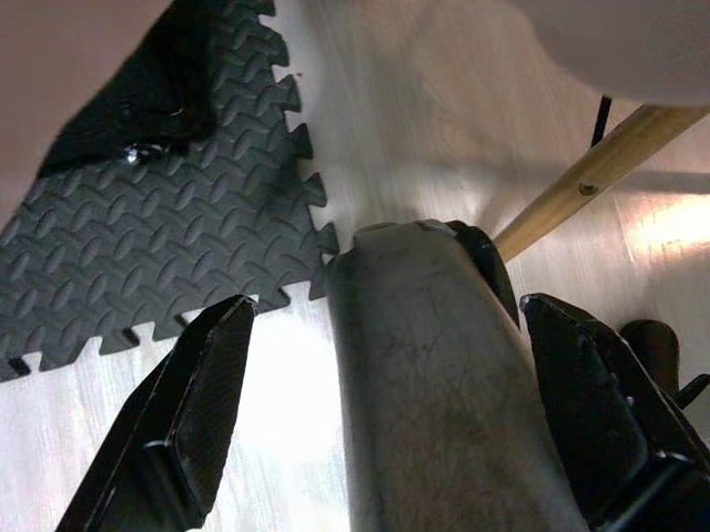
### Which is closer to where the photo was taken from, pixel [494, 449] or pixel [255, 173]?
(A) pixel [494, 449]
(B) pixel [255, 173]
(A)

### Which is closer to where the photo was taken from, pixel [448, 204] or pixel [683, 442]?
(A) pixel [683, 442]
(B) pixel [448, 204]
(A)

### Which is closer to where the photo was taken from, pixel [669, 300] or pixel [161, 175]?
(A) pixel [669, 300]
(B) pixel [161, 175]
(B)

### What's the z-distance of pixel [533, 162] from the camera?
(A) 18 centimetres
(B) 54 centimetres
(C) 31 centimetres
(B)

